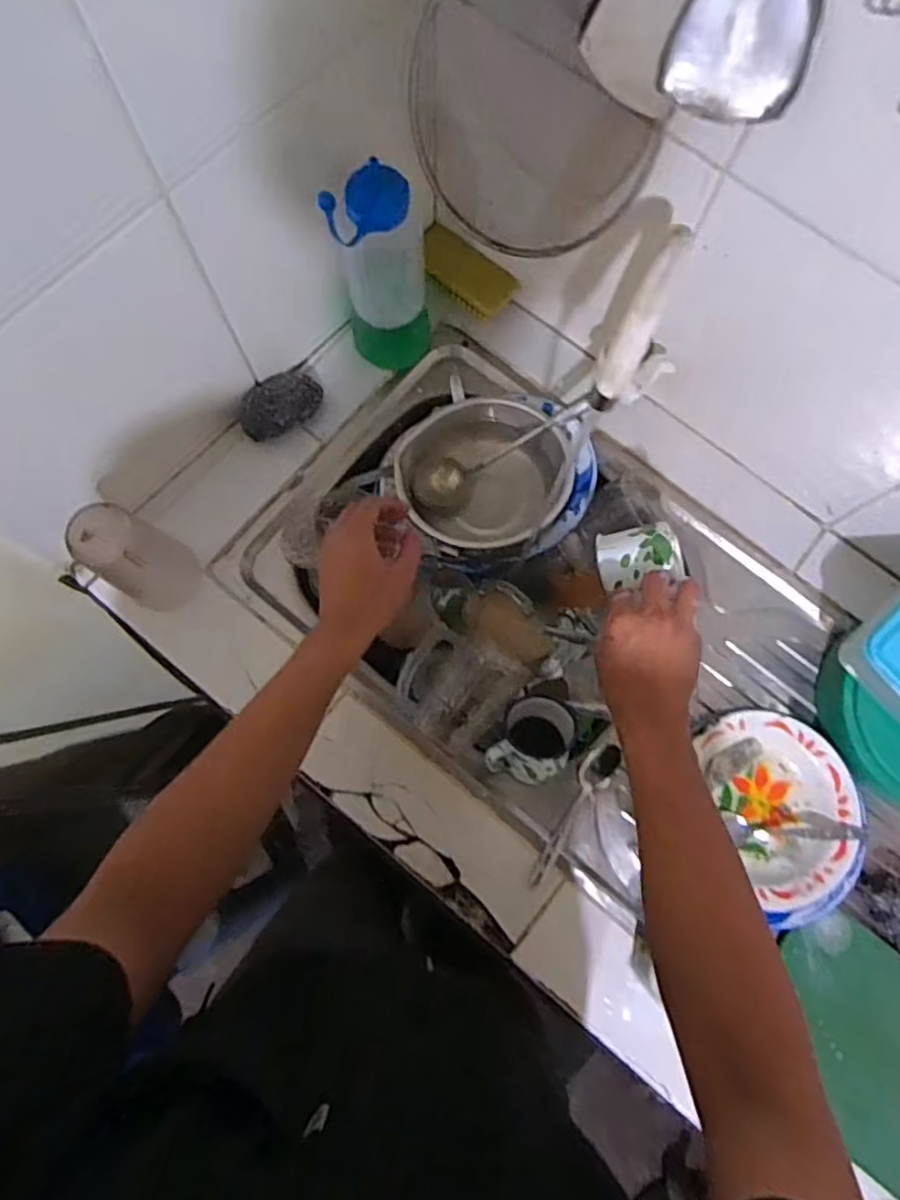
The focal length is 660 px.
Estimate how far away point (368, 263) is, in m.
0.659
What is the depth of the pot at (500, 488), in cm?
74.9
